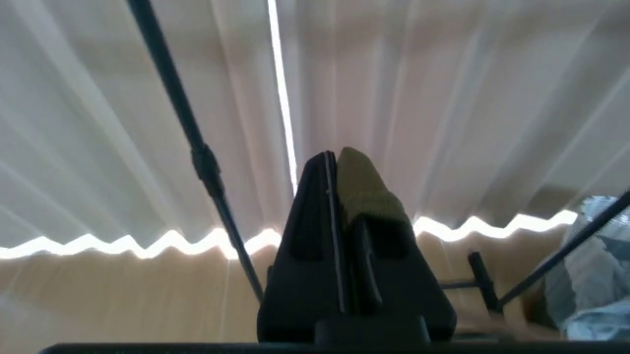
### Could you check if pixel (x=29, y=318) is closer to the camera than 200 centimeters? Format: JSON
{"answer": true}

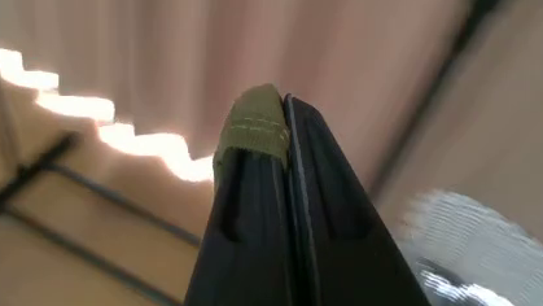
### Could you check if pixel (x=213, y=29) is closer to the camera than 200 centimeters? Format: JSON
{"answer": true}

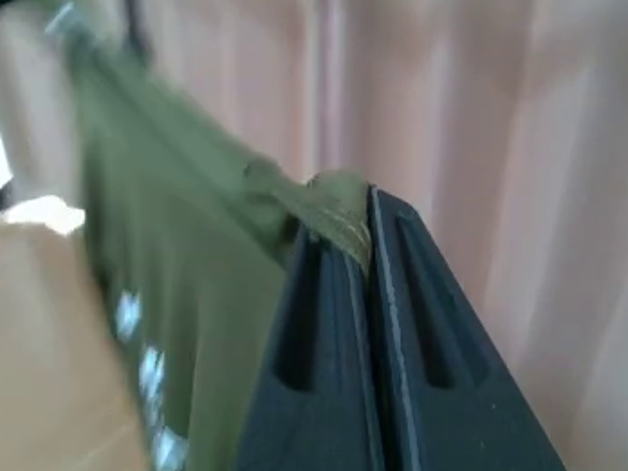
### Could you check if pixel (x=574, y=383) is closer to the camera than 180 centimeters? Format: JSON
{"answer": true}

